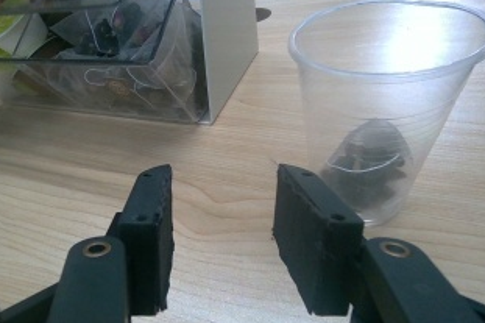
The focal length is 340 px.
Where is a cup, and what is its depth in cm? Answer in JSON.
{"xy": [387, 52], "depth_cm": 16.1}
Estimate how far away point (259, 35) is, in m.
0.370
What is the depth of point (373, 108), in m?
0.124
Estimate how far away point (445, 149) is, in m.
0.205
